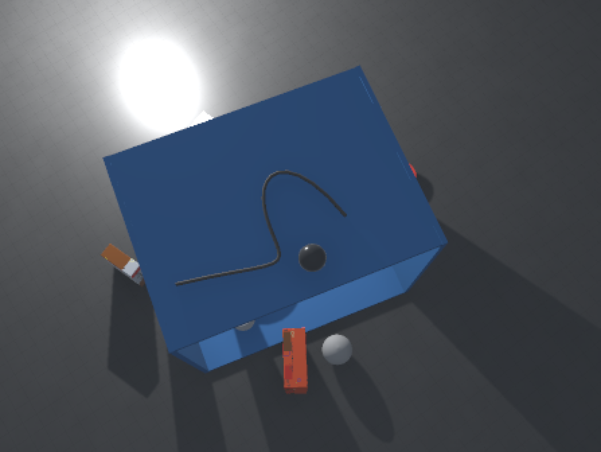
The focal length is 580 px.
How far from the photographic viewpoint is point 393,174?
88.0 cm

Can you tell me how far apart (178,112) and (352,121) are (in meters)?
0.52

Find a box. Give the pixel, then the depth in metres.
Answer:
(124,264), 1.081 metres

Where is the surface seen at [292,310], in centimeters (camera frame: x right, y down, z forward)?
(-1.6, 16.5, 112.8)

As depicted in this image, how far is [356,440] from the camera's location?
1.05m

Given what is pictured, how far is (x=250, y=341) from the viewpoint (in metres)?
1.11

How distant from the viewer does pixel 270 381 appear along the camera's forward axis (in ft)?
3.58

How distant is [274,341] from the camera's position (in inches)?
43.60

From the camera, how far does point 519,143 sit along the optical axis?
1259 mm

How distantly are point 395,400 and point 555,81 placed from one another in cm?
78.7

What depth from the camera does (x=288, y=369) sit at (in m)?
0.93

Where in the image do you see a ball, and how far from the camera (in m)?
(336, 349), 1.056 m

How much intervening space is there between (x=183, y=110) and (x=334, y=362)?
25.00 inches

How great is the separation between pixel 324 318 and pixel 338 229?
323 millimetres

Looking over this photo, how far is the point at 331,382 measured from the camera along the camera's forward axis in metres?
1.09

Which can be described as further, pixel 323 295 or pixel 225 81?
pixel 225 81

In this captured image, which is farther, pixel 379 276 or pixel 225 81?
pixel 225 81

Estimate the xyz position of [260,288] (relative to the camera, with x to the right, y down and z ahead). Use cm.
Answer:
(-5.7, 9.0, 82.1)
